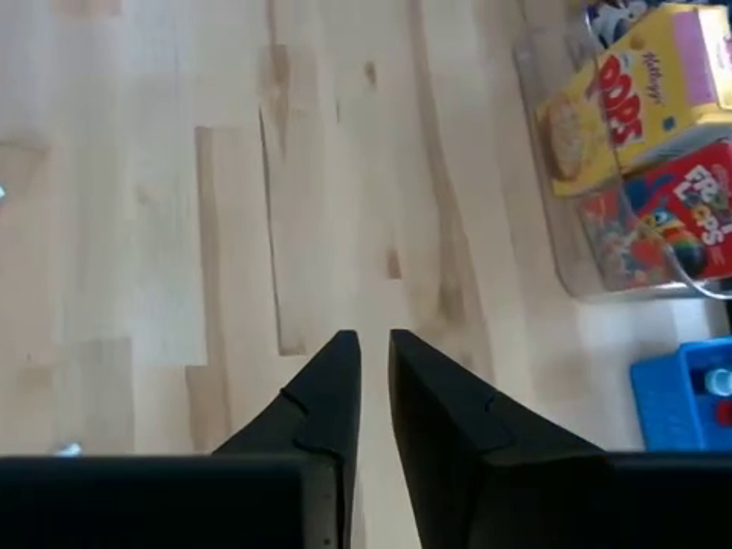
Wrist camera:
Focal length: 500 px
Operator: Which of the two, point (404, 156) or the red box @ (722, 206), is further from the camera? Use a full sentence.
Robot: Measured from the camera, the farther of point (404, 156) and the red box @ (722, 206) is point (404, 156).
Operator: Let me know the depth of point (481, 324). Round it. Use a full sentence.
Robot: The depth at point (481, 324) is 14 inches.
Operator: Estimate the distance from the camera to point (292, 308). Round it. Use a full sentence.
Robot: Along the camera's viewing axis, point (292, 308) is 13 inches out.
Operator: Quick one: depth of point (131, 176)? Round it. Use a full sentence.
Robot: The z-distance from the camera to point (131, 176) is 12 inches.
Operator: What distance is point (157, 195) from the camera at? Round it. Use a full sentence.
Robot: Seen from the camera, point (157, 195) lies at a depth of 12 inches.
